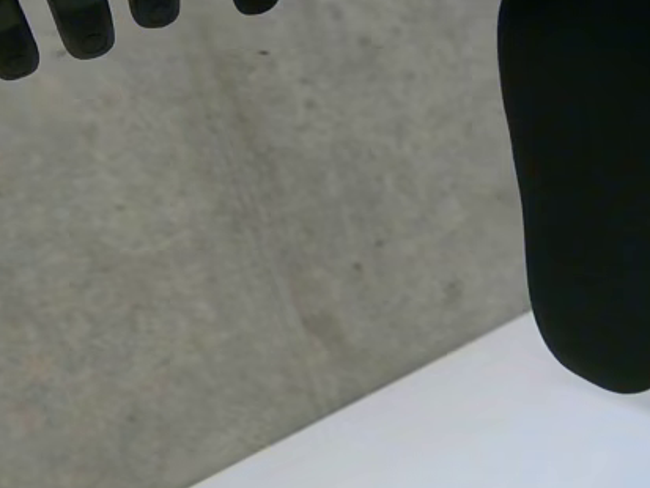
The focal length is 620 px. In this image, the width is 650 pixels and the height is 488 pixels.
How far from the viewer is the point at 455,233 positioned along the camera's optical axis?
0.80 metres

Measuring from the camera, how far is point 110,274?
0.64 metres

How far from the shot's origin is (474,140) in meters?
0.81

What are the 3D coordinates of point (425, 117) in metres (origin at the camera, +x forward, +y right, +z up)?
(0.777, 0.124, 0.158)

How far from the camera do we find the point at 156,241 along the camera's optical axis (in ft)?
2.16

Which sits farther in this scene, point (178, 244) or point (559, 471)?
point (178, 244)

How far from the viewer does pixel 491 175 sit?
81.8cm

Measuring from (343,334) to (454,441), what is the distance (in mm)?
185

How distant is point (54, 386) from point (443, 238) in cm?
48.7

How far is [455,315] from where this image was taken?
2.648 ft

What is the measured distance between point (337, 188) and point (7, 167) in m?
0.36

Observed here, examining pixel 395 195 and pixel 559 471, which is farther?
pixel 395 195

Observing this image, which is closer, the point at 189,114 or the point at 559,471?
the point at 559,471

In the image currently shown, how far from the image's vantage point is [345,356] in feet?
2.46

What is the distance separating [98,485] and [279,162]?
1.327ft

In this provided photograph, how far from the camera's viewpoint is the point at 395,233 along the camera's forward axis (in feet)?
2.52

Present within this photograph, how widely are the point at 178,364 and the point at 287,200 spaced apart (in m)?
0.22

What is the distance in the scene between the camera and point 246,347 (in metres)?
0.70

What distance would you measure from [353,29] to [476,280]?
35.3 cm

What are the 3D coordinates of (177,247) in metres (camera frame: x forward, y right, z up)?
(0.666, -0.162, -0.004)

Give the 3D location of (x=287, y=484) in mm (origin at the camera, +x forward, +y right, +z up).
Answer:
(641, -40, -248)
